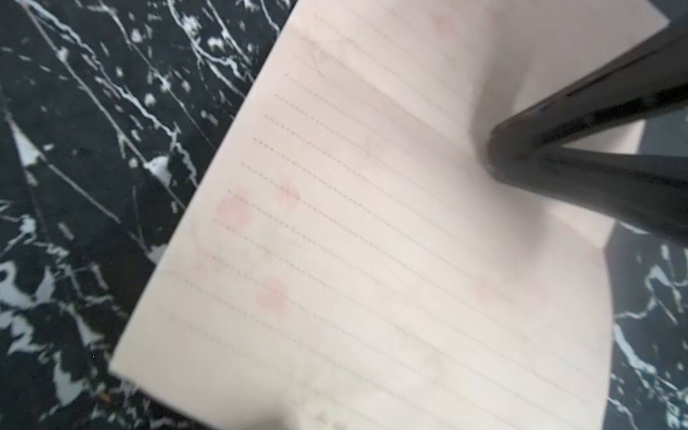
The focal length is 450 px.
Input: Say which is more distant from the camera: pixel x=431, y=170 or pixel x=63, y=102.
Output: pixel x=431, y=170
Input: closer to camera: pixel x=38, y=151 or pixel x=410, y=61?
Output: pixel x=38, y=151
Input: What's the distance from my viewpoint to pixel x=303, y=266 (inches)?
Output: about 5.1in
